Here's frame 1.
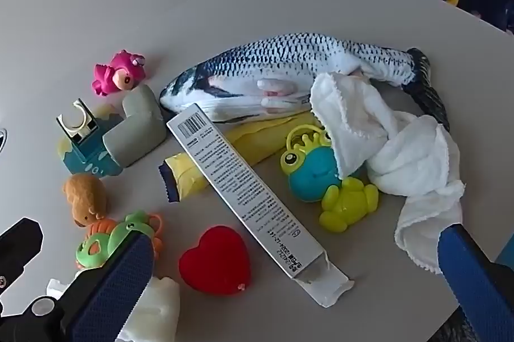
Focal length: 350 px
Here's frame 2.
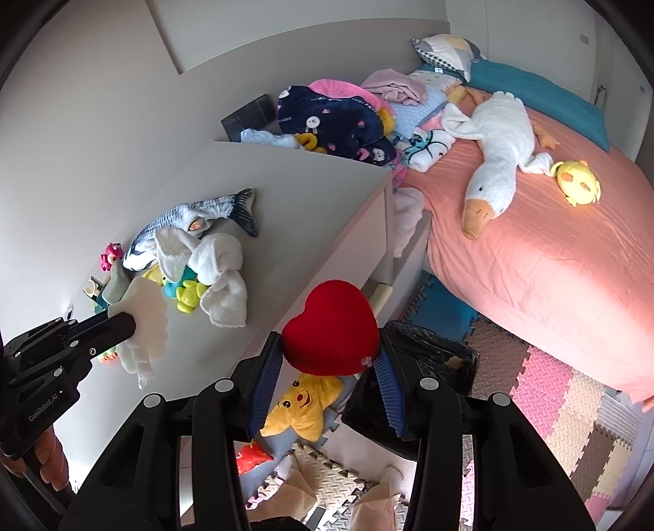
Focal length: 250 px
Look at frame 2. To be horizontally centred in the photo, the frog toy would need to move right.
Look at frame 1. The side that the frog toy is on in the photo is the right.
